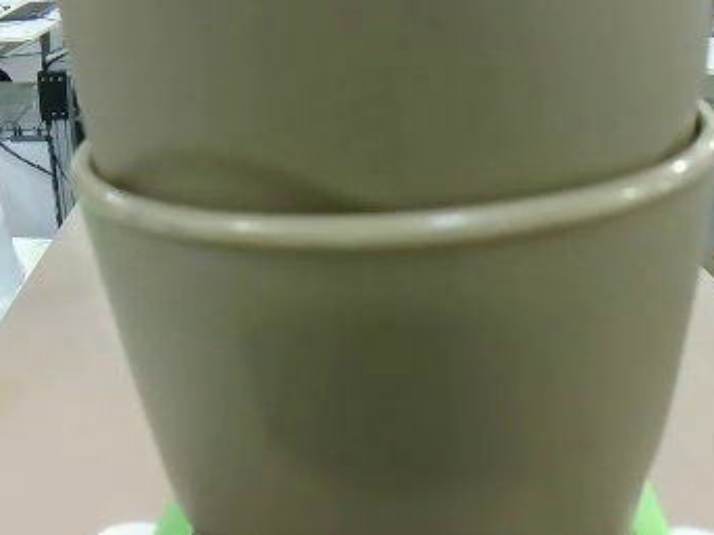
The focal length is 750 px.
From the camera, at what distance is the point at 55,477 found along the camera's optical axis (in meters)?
0.39

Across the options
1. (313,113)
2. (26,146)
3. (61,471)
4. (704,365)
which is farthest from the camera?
(26,146)

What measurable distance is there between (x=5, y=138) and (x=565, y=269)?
8.649 feet

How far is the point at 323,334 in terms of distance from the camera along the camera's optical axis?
2.46 inches

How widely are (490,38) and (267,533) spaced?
0.06 m

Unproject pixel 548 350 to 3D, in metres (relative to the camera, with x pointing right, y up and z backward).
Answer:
(0.017, -0.007, -0.064)

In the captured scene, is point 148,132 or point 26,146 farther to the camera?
point 26,146

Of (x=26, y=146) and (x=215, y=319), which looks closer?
(x=215, y=319)

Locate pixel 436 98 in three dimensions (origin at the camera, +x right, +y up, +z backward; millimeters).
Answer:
(6, 12, -54)

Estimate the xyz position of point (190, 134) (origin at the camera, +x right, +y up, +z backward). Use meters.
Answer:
(-0.014, 0.011, -0.060)

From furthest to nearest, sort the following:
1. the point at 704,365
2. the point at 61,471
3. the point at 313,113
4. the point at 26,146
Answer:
the point at 26,146 > the point at 704,365 > the point at 61,471 > the point at 313,113

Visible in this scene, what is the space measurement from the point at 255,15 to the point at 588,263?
3.3cm

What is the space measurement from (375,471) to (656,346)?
0.03 meters

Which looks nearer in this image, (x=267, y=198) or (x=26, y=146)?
(x=267, y=198)

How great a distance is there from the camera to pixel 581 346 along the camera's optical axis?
0.07m

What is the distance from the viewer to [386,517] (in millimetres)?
74

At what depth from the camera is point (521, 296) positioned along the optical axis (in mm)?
60

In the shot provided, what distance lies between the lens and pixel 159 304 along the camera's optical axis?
0.225ft

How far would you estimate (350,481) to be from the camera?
0.237ft

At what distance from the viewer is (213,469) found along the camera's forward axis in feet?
0.26

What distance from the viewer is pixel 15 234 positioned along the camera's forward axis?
243.1 cm

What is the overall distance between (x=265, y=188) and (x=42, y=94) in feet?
8.40
